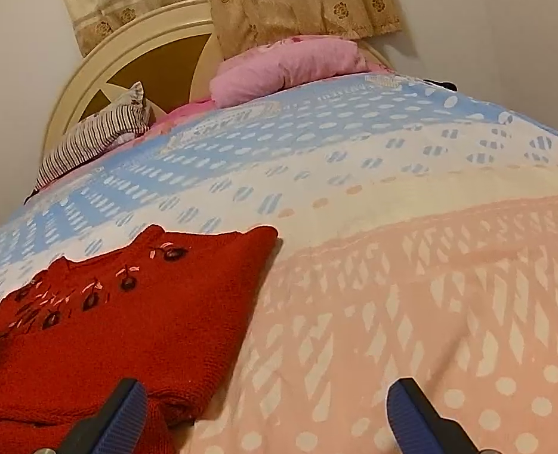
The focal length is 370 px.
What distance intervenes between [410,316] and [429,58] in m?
1.814

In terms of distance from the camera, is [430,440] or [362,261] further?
[362,261]

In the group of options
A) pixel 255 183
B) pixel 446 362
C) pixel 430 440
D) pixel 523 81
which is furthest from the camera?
pixel 523 81

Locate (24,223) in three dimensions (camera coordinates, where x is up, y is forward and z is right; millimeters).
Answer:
(38, 892, -730)

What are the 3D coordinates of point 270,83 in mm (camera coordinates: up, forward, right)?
(481, 1179, -26)

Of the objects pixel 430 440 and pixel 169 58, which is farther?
pixel 169 58

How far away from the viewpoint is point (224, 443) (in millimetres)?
146

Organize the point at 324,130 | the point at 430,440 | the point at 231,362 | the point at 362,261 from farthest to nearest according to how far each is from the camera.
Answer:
the point at 324,130 > the point at 362,261 > the point at 231,362 > the point at 430,440

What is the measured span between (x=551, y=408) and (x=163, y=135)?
1214 mm

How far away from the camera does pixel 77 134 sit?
4.984 feet

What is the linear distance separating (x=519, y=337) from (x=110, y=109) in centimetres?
178.7

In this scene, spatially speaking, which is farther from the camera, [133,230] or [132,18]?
[132,18]

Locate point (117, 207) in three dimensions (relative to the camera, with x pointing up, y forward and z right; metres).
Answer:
(0.039, 0.584, -0.270)

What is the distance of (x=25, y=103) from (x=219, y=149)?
1.797 m

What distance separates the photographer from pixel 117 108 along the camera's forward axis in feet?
5.095

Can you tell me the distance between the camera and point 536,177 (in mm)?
288

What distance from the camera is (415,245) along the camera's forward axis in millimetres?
242

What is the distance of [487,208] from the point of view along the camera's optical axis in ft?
0.844

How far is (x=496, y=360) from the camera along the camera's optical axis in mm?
141

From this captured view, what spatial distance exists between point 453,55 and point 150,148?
59.59 inches

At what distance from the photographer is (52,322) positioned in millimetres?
295

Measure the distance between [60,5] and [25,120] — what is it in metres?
0.708

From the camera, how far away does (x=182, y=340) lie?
0.680 feet
